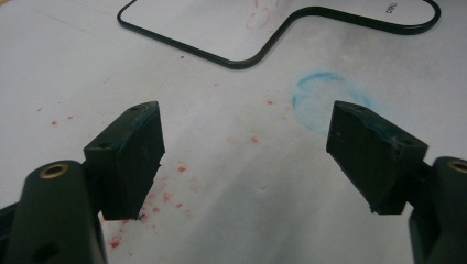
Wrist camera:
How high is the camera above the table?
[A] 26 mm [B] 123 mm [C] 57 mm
[B]
